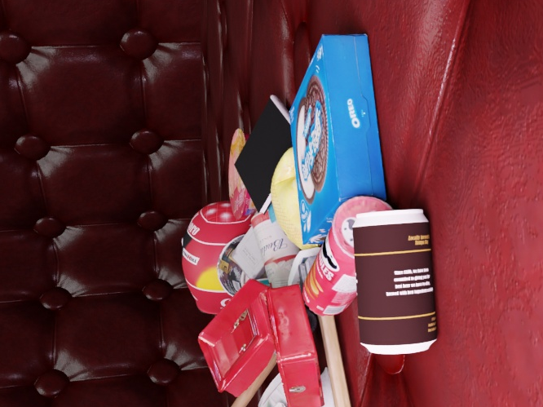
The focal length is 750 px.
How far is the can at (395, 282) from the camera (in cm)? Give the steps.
Opposite edges: (390, 210), (399, 354)
Physical span across the line of sight ~ 13.5 cm
Span in pixels = sqrt((399 - 390)**2 + (354 - 210)**2) = 144 px
Distance = focal length * physical span / span in pixels = 750 * 13.5 / 144 = 70.3 cm
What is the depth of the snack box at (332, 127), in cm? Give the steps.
Opposite edges: (365, 35), (304, 245)
Physical span across the line of sight ~ 27.0 cm
Span in pixels = sqrt((365 - 304)**2 + (245 - 35)**2) = 219 px
Distance = focal length * physical span / span in pixels = 750 * 27.0 / 219 = 92.5 cm
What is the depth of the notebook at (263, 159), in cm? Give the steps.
Opposite edges: (274, 95), (256, 210)
Physical span across the line of sight ~ 19.9 cm
Span in pixels = sqrt((274 - 256)**2 + (210 - 95)**2) = 116 px
Distance = focal length * physical span / span in pixels = 750 * 19.9 / 116 = 128.7 cm
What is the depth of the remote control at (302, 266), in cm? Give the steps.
Opposite edges: (311, 248), (291, 285)
Physical span across the line of sight ~ 6.4 cm
Span in pixels = sqrt((311 - 291)**2 + (285 - 248)**2) = 42 px
Distance = focal length * physical span / span in pixels = 750 * 6.4 / 42 = 114.3 cm
